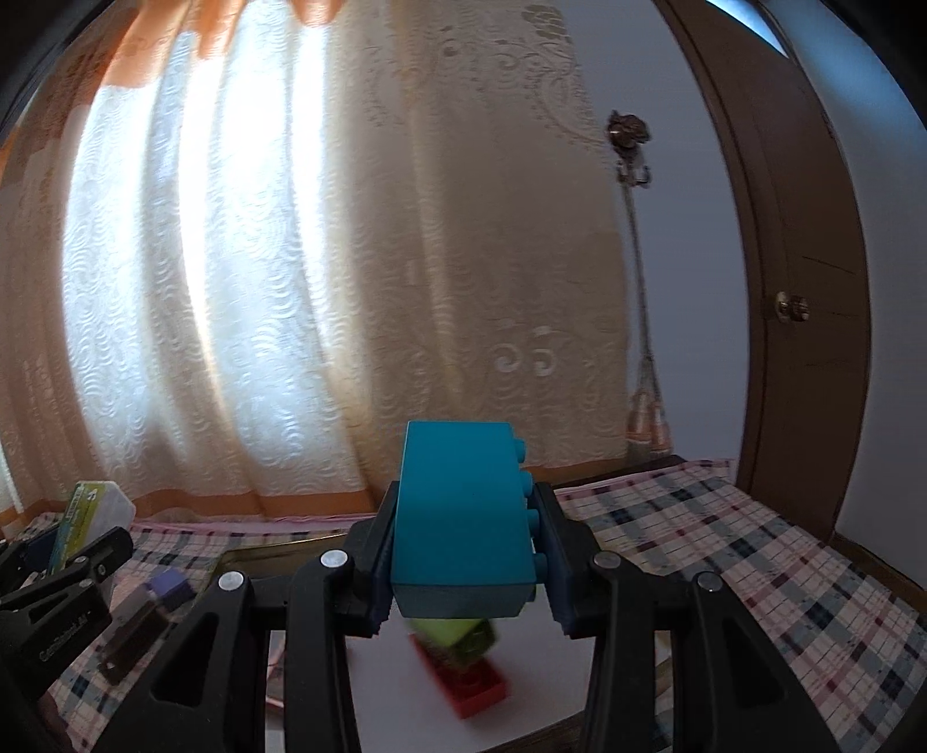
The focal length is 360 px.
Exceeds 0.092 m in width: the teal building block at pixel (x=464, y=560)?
No
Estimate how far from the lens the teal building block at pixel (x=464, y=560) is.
Depth: 0.087 m.
